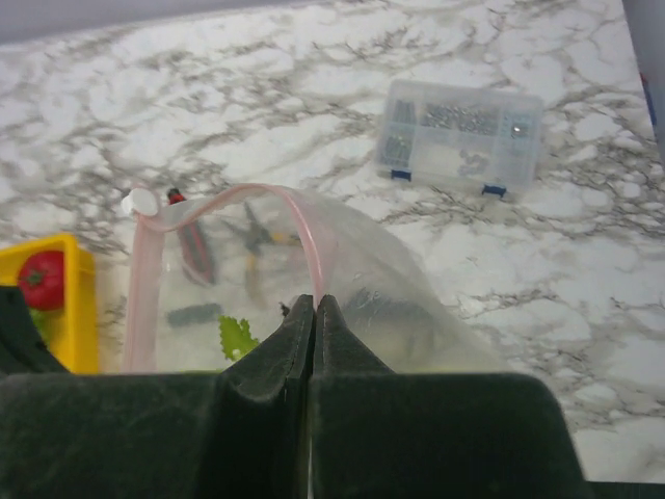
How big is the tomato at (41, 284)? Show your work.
Actual size ≈ 7.9 cm
Edges: (41, 252), (41, 310)
Apparent size = 310 - 252 = 58 px
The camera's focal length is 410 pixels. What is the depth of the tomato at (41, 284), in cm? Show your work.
Depth = focal length · actual size / apparent size = 410 · 7.9 / 58 = 55.8 cm
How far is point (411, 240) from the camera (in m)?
0.54
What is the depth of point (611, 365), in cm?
47.0
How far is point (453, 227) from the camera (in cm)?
53.9
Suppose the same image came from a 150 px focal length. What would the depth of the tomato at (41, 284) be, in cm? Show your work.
Depth = focal length · actual size / apparent size = 150 · 7.9 / 58 = 20.4 cm
